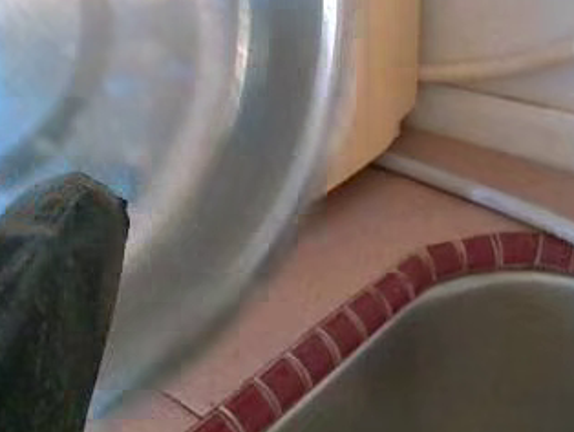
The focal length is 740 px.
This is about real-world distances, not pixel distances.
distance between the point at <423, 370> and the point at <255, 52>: 243 mm
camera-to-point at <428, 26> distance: 442 mm
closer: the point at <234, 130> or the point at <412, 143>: the point at <234, 130>
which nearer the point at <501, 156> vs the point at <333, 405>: the point at <333, 405>
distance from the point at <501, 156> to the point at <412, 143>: 55 mm
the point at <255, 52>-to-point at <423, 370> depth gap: 204 mm
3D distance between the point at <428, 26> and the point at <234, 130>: 317 mm
